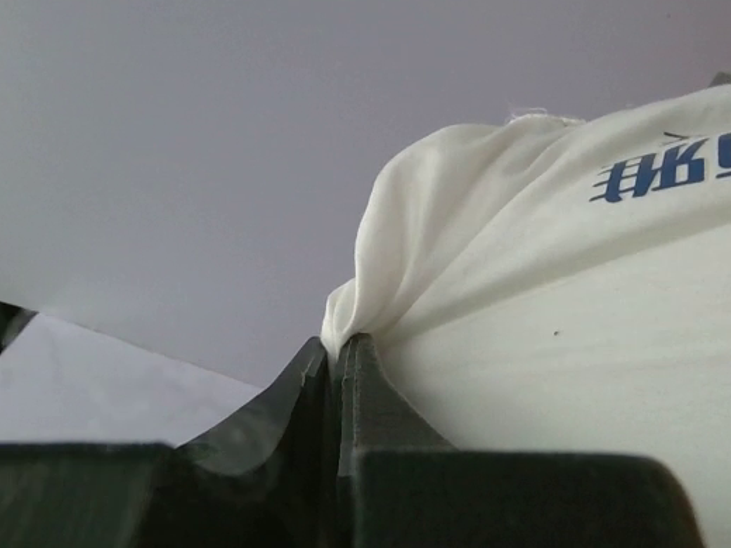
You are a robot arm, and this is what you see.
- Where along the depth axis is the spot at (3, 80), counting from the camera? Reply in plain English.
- In this image, the depth of the spot at (3, 80) is roughly 38.1 centimeters.
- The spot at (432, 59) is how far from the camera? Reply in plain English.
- In camera coordinates, the spot at (432, 59) has a depth of 34.4 centimeters.
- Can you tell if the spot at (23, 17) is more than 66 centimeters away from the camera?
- no
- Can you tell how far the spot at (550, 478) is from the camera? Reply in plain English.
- The z-distance from the camera to the spot at (550, 478) is 3.2 centimeters.
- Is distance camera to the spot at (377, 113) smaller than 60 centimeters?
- yes
